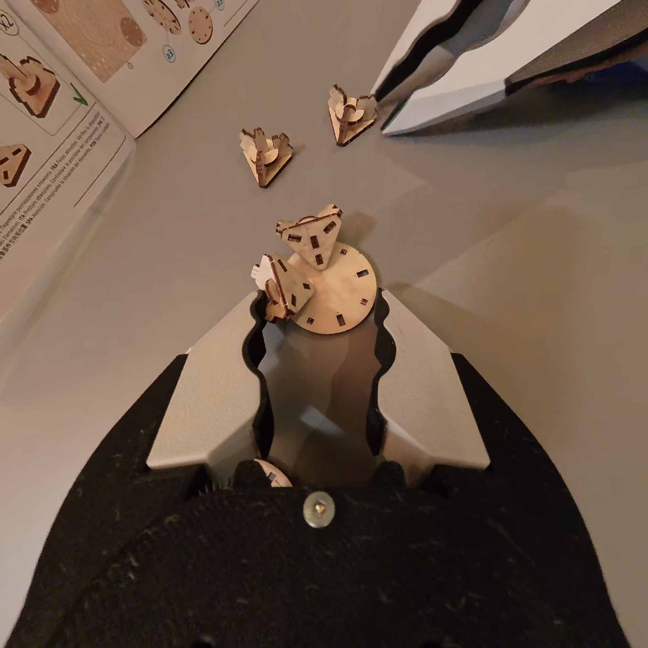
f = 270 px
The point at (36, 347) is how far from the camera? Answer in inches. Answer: Around 5.8 in.
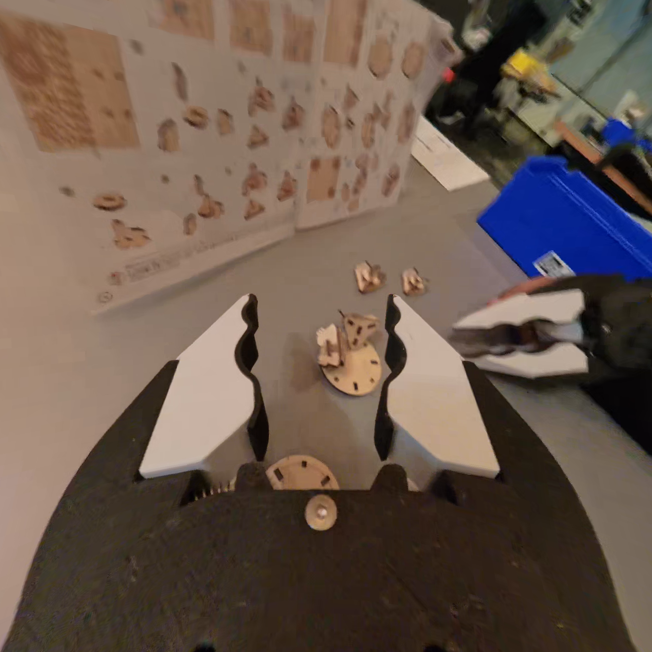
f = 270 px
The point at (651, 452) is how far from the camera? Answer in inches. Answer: Around 12.4 in.
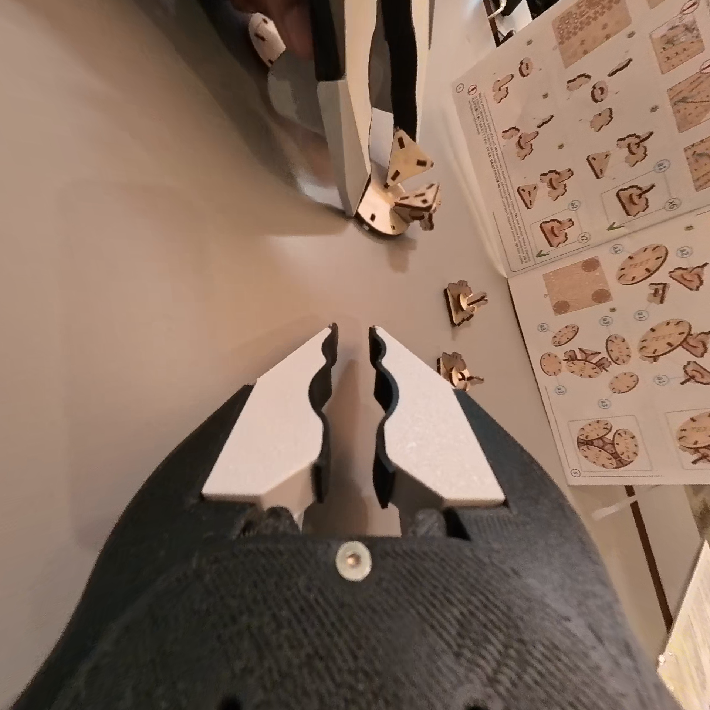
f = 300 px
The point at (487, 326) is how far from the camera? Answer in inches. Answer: Around 9.3 in.
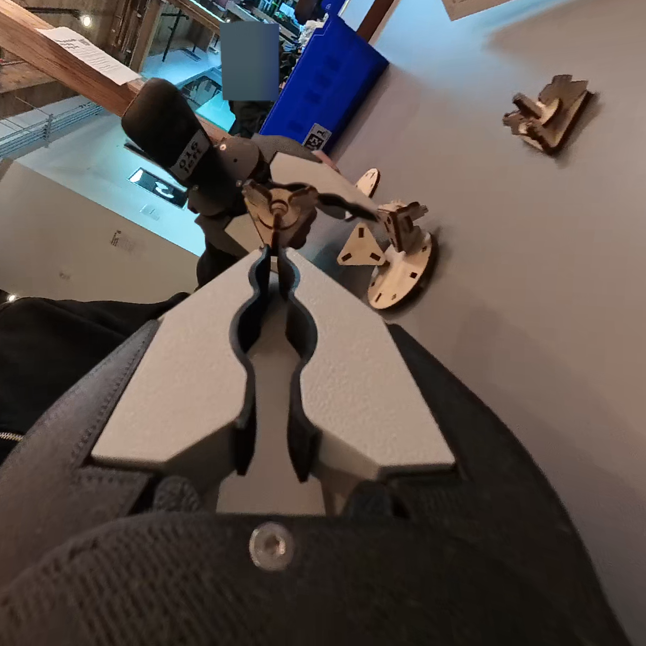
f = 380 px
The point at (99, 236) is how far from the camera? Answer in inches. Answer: Around 159.0 in.
